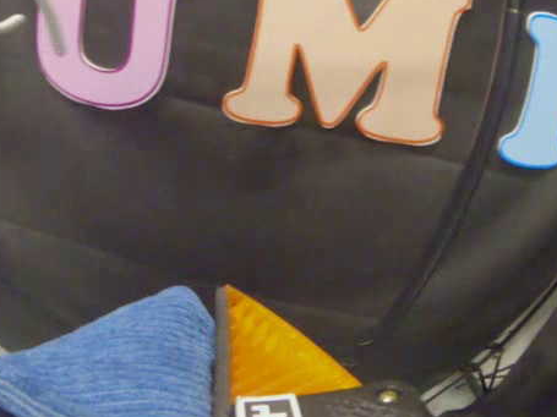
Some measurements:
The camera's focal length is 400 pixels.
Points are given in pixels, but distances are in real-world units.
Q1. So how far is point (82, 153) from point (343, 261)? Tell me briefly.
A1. Roughly 48.1 cm in a straight line.

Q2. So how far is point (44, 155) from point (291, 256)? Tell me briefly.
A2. Roughly 46.2 cm in a straight line.

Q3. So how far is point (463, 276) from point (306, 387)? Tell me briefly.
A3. Roughly 68.9 cm in a straight line.

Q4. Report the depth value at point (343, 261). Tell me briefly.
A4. Roughly 65.6 cm from the viewpoint.

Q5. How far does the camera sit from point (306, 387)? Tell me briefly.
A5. Somewhere near 10.0 cm.

